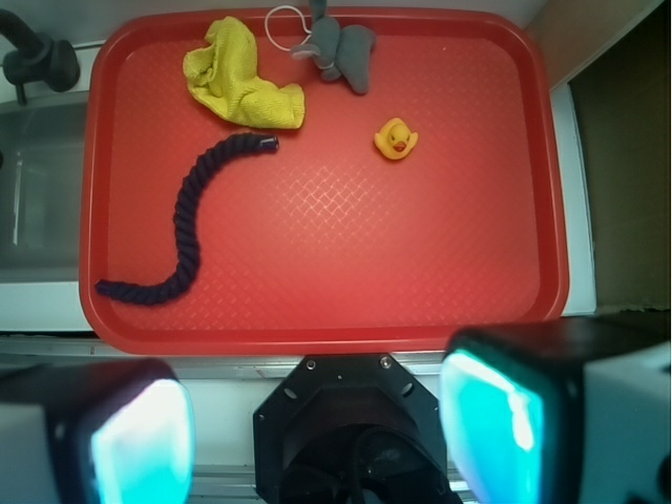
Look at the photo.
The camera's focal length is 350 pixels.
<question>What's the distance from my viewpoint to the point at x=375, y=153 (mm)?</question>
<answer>I'd say 314 millimetres.</answer>
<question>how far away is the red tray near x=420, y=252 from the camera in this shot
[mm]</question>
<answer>Approximately 307 millimetres.</answer>
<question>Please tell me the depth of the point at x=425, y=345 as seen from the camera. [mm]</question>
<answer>It's 286 millimetres away.</answer>
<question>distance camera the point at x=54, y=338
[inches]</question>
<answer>Its depth is about 12.3 inches.</answer>
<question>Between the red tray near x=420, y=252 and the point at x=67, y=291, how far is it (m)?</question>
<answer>roughly 0.330 metres</answer>
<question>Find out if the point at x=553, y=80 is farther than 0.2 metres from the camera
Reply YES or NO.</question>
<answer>YES</answer>
